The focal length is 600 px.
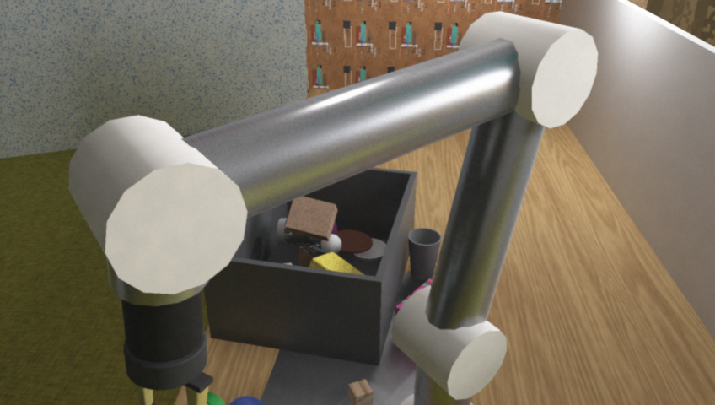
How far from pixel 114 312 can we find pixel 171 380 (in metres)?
2.26

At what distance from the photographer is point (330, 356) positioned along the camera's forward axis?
1003 millimetres

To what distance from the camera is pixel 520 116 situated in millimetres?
624

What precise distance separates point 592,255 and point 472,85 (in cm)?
85.9

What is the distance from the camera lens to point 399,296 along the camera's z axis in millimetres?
1154

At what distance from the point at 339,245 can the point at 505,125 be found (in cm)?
56.2

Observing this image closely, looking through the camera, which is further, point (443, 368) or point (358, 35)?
point (358, 35)

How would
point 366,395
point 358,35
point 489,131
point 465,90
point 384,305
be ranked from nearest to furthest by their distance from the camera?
1. point 465,90
2. point 489,131
3. point 366,395
4. point 384,305
5. point 358,35

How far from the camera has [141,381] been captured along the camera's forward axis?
1.617ft

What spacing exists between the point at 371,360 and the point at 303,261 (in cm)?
31.3

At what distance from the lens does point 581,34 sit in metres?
0.59

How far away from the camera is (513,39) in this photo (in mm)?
603

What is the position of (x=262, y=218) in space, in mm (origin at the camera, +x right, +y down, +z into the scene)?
(-191, 33, 1203)

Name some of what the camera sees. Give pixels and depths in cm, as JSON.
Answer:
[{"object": "coaster", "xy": [354, 241], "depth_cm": 126.9}, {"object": "block", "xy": [360, 393], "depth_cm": 89.7}, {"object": "ball", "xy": [331, 245], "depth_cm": 112.6}, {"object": "box", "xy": [311, 218], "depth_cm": 109.4}]

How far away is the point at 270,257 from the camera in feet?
4.15

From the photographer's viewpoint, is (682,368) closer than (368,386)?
No

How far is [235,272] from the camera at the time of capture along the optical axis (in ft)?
3.16

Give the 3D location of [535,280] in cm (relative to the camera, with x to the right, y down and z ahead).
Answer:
(35.9, 15.7, 120.4)
